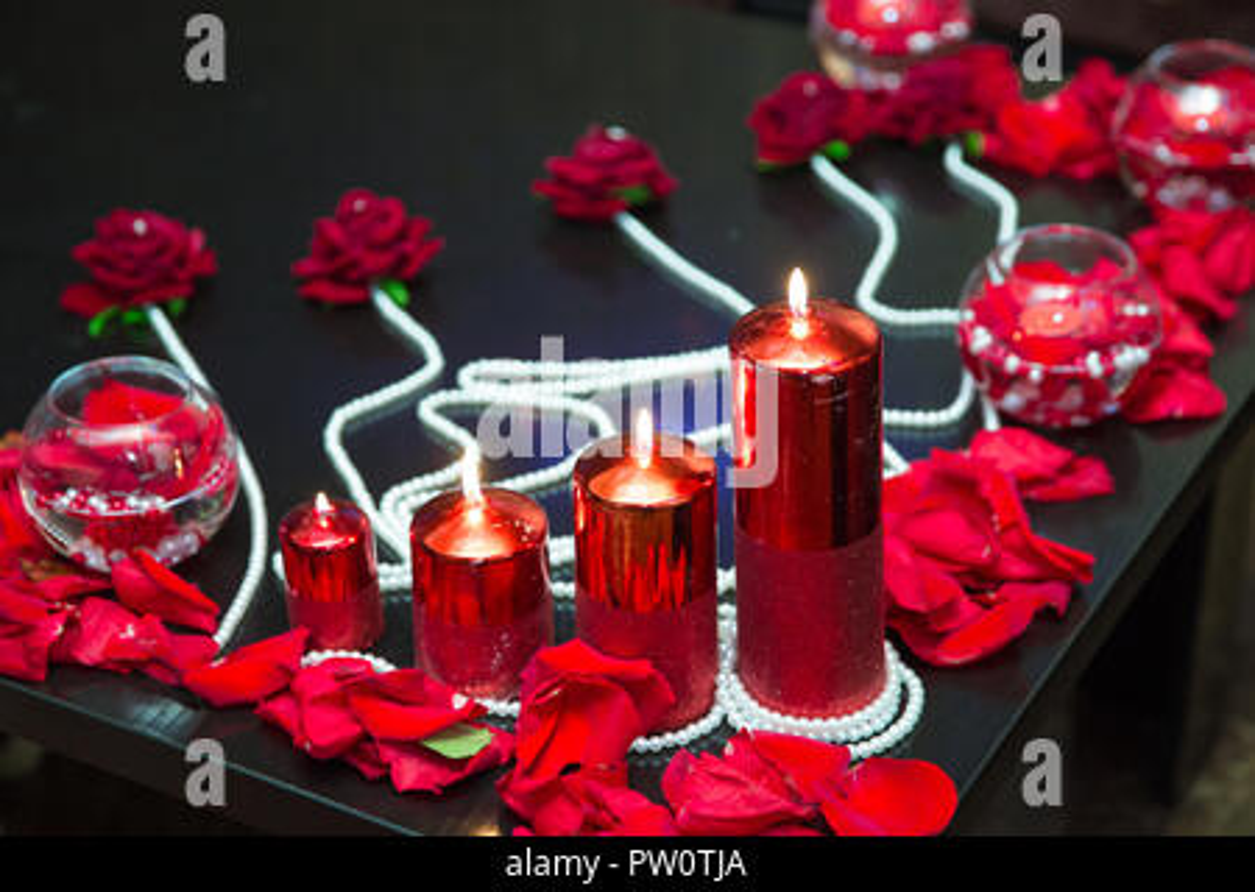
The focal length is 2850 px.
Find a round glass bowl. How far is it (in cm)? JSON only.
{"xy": [126, 464], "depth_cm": 126.0}
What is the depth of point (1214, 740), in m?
1.806
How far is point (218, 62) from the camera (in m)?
1.825
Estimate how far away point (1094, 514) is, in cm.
132.2
